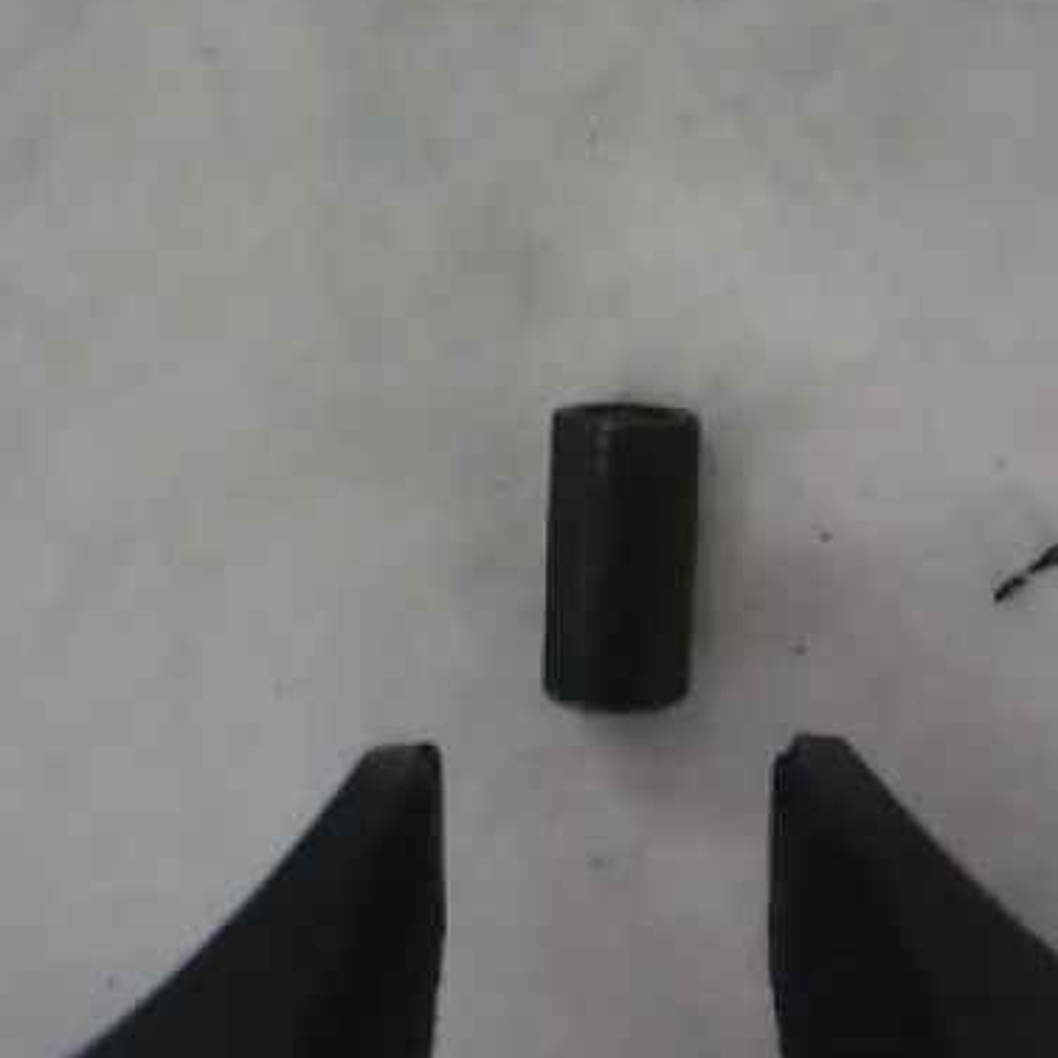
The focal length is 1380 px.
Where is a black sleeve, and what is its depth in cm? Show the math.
Location: (620, 550)
Endpoints: (618, 711), (625, 404)
Size in the image = √((625 - 618)² + (711 - 404)²) = 307 px
Actual size ≈ 3.7 cm
Distance from the camera = focal length × actual size / size in the image = 1380 × 3.7 / 307 = 16.6 cm
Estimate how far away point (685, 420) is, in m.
0.164
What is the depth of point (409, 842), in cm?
9.5
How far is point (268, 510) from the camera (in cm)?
17.6
